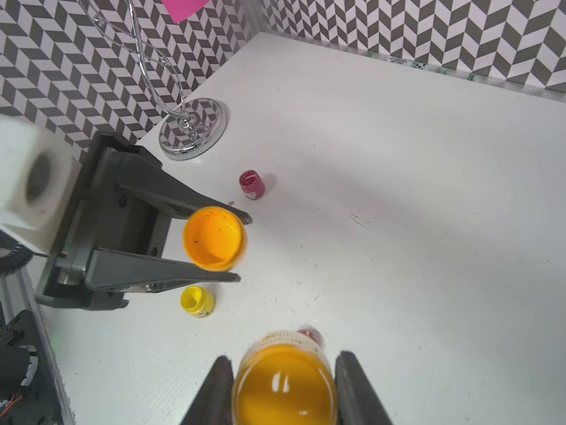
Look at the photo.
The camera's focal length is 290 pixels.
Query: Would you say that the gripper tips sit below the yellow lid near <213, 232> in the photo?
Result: yes
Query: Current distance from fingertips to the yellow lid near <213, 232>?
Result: 0.078 m
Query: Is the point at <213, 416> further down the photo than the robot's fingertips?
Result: yes
